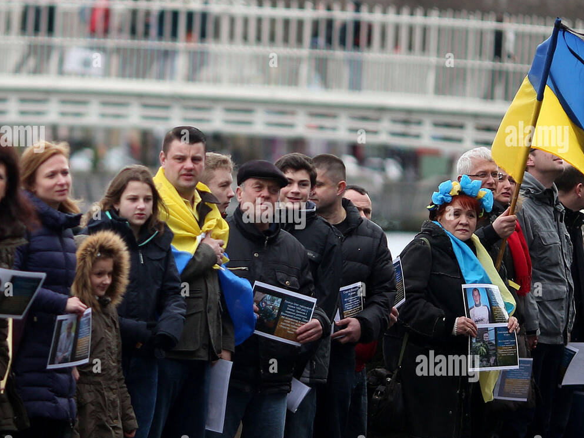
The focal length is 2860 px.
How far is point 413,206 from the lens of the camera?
7421 centimetres

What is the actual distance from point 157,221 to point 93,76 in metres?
48.4

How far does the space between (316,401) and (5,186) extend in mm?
3952

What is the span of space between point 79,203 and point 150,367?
90 cm

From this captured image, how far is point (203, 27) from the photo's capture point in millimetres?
59459

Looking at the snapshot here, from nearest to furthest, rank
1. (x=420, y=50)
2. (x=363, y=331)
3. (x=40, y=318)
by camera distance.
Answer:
(x=40, y=318) < (x=363, y=331) < (x=420, y=50)

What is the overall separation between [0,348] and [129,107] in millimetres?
51404

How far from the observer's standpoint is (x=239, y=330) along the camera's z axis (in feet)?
48.2

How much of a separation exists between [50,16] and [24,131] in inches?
1334

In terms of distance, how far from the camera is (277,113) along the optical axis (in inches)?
2570

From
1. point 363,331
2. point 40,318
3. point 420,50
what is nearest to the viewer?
point 40,318

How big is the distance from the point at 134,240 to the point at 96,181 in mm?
53562

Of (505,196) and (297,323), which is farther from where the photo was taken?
(505,196)

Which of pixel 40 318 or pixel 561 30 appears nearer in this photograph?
pixel 40 318

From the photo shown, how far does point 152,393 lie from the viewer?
14.1 m

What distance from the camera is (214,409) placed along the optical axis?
48.4 feet

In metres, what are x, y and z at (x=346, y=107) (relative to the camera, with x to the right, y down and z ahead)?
(1.19, -2.46, 62.97)

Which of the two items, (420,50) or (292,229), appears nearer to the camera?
(292,229)

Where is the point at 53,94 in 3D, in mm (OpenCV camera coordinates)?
(-5265, -2736, 63116)

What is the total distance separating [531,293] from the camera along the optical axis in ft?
56.0

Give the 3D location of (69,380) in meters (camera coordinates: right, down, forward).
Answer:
(-1.01, 0.73, 12.95)

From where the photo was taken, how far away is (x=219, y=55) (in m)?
61.4

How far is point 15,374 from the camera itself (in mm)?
12753
